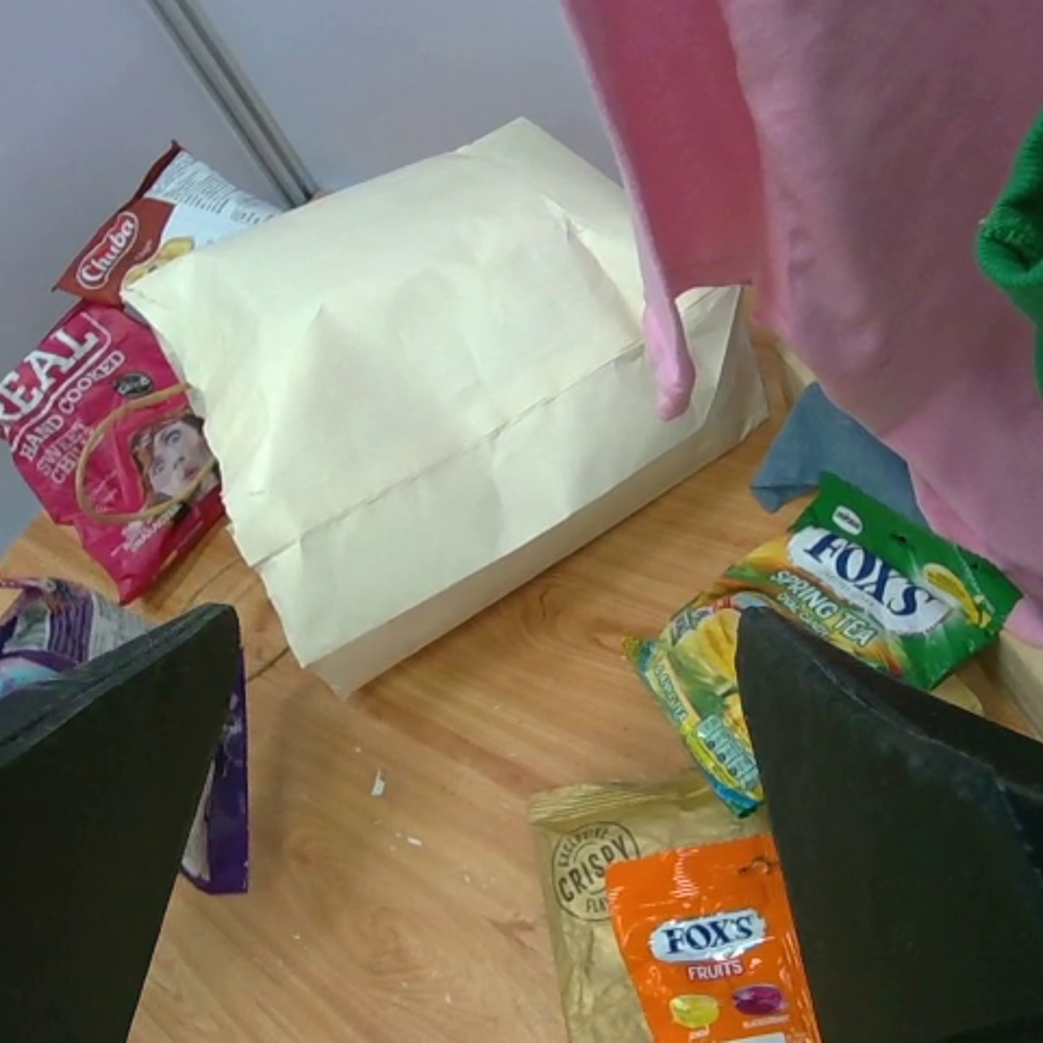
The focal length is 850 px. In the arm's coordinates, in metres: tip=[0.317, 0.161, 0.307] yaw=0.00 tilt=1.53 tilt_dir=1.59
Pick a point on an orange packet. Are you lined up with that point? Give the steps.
Orange packet: at (702, 913)
Where the gripper would land if lowered vertically: (709, 922)
Error right in the picture ≈ -0.002 m
Error up in the picture ≈ 0.003 m
Picture right, in the arm's axes = (cos(yaw), sin(yaw)) = (cos(0.00), sin(0.00)) = (1.000, 0.000)
Picture up, in the arm's axes = (-sin(yaw), cos(yaw)) = (0.000, 1.000)
Move = error right × picture right + error up × picture up = -0.002 × (1.000, 0.000) + 0.003 × (0.000, 1.000) = (-0.002, 0.003) m
New position = tip + move = (0.317, 0.161) + (-0.002, 0.003) = (0.315, 0.164) m
Distance to move = √((-0.002)² + 0.003²) = 0.004 m
Lined up (within 0.02 m)? 0.004 < 0.02, so yes
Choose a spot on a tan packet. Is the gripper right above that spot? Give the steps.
Tan packet: at (592, 826)
Where the gripper would land if lowered vertically: (709, 922)
Error right in the picture ≈ -0.053 m
Error up in the picture ≈ 0.052 m
Picture right, in the arm's axes = (cos(yaw), sin(yaw)) = (cos(0.00), sin(0.00)) = (1.000, 0.000)
Picture up, in the arm's axes = (-sin(yaw), cos(yaw)) = (0.000, 1.000)
Move = error right × picture right + error up × picture up = -0.053 × (1.000, 0.000) + 0.052 × (0.000, 1.000) = (-0.053, 0.052) m
New position = tip + move = (0.317, 0.161) + (-0.053, 0.052) = (0.264, 0.213) m
Distance to move = √((-0.053)² + 0.052²) = 0.074 m
Lined up (within 0.02 m)? 0.074 ≥ 0.02, so no
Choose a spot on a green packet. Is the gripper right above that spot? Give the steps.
Green packet: at (889, 592)
Where the gripper would land if lowered vertically: (709, 922)
Error right in the picture ≈ 0.099 m
Error up in the picture ≈ 0.136 m
Picture right, in the arm's axes = (cos(yaw), sin(yaw)) = (cos(0.00), sin(0.00)) = (1.000, 0.000)
Picture up, in the arm's axes = (-sin(yaw), cos(yaw)) = (0.000, 1.000)
Move = error right × picture right + error up × picture up = 0.099 × (1.000, 0.000) + 0.136 × (0.000, 1.000) = (0.099, 0.136) m
New position = tip + move = (0.317, 0.161) + (0.099, 0.136) = (0.416, 0.297) m
Distance to move = √(0.099² + 0.136²) = 0.168 m
Lined up (within 0.02 m)? 0.168 ≥ 0.02, so no
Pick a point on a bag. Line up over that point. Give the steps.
Bag: at (411, 357)
Where the gripper would land if lowered vertically: (709, 922)
Error right in the picture ≈ -0.110 m
Error up in the picture ≈ 0.272 m
Picture right, in the arm's axes = (cos(yaw), sin(yaw)) = (cos(0.00), sin(0.00)) = (1.000, 0.000)
Picture up, in the arm's axes = (-sin(yaw), cos(yaw)) = (0.000, 1.000)
Move = error right × picture right + error up × picture up = -0.110 × (1.000, 0.000) + 0.272 × (0.000, 1.000) = (-0.110, 0.272) m
New position = tip + move = (0.317, 0.161) + (-0.110, 0.272) = (0.207, 0.433) m
Distance to move = √((-0.110)² + 0.272²) = 0.293 m
Lined up before moving (within 0.02 m)? 0.293 ≥ 0.02, so no
